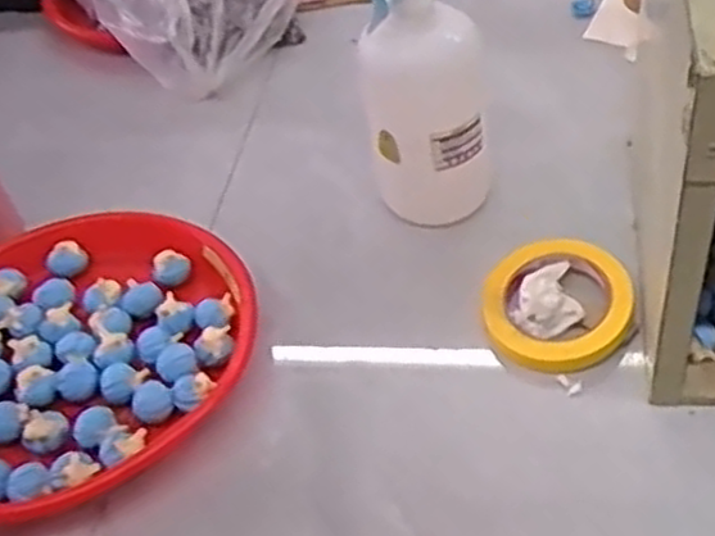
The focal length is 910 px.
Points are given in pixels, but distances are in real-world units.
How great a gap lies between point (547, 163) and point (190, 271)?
1.011ft

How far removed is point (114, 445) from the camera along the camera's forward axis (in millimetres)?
617

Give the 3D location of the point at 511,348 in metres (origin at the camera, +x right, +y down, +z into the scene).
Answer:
(0.109, 0.056, 0.637)

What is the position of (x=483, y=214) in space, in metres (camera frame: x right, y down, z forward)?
(0.105, -0.044, 0.745)

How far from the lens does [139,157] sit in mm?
844

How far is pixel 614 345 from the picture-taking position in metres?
0.630

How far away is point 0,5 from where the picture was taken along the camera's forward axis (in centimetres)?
98.1

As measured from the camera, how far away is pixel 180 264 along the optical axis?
28.42 inches

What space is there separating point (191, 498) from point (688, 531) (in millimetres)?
308

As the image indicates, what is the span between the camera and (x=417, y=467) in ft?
1.949

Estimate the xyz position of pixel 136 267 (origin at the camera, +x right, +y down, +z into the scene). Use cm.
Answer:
(-16.4, -0.2, 72.6)

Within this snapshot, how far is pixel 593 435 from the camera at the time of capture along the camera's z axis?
0.595 m

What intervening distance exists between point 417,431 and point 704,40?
0.315 m

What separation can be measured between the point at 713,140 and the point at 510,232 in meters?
0.334

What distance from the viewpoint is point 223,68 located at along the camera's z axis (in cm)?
89.1

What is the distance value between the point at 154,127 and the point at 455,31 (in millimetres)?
329

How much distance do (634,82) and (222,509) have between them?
1.610 ft

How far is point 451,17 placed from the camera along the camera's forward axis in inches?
24.72
